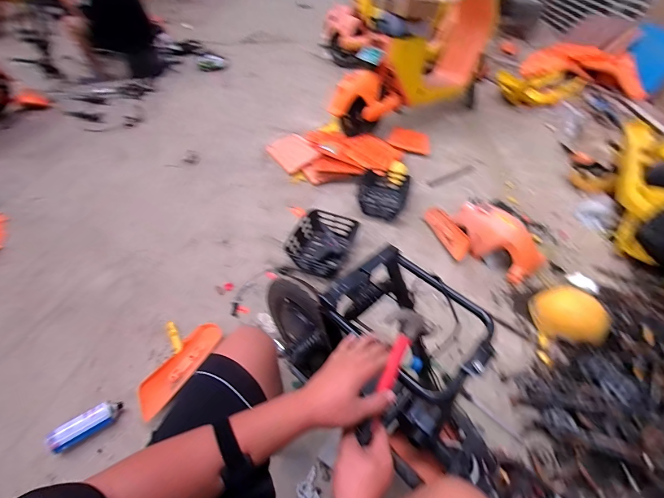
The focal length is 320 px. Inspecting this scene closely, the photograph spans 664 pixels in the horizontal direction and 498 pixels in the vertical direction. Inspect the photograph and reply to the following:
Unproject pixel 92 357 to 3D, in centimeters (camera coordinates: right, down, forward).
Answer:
(-85.3, 38.8, 114.0)

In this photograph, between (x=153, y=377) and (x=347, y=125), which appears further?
(x=347, y=125)

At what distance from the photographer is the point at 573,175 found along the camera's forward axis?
206.8cm

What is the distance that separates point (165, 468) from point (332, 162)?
193.7 cm

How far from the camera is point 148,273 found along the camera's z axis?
1.418 meters

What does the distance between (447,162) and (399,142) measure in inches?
14.85

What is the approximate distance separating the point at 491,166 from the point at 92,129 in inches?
105.86

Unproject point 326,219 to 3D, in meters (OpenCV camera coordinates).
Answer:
(-0.028, -0.153, 1.654)

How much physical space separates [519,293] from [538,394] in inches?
19.59

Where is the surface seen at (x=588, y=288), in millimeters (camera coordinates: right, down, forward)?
(1228, 191, 1533)

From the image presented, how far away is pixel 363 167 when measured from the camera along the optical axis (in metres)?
2.049

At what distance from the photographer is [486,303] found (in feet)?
4.784

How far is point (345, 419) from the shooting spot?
45.3 centimetres

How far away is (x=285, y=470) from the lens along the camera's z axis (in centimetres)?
93.6

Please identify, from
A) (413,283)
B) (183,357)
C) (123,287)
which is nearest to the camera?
(413,283)

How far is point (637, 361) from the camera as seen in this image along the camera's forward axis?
1.103m

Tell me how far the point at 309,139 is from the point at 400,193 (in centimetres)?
77.3

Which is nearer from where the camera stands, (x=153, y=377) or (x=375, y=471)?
(x=375, y=471)

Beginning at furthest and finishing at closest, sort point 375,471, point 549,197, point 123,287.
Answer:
point 549,197 > point 123,287 > point 375,471

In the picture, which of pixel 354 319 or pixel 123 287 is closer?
pixel 354 319

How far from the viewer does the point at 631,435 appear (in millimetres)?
993

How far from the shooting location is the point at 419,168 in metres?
2.164

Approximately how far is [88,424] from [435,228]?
1.626m
